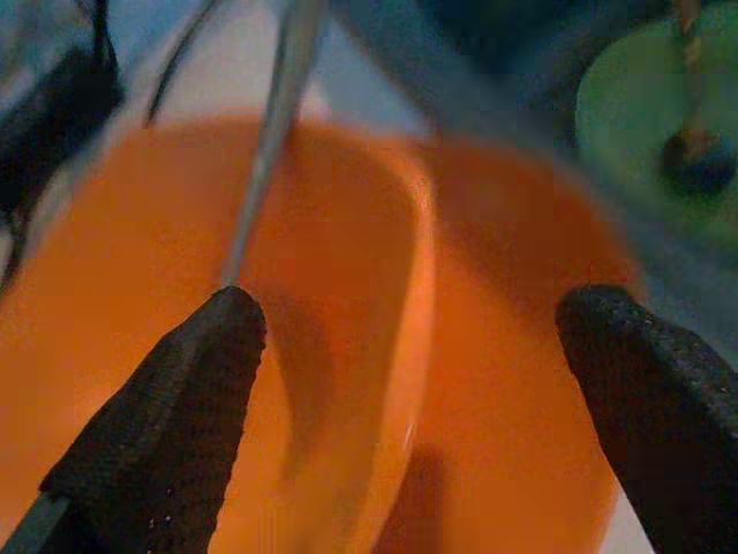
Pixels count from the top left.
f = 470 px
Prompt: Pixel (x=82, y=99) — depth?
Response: I'd estimate 33.1 centimeters.

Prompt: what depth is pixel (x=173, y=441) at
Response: 6.3 centimeters.

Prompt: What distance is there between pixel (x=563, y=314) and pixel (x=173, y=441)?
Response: They're about 7.6 centimeters apart.

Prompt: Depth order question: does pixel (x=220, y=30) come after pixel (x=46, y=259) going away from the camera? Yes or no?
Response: yes

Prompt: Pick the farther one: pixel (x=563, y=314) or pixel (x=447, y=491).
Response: Pixel (x=447, y=491) is farther.

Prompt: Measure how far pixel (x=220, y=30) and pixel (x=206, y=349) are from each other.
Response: It comes to 31.9 centimeters.

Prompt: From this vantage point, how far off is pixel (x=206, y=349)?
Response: About 7.4 centimeters from the camera.

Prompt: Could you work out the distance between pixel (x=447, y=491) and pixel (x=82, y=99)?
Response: I get 35.5 centimeters.

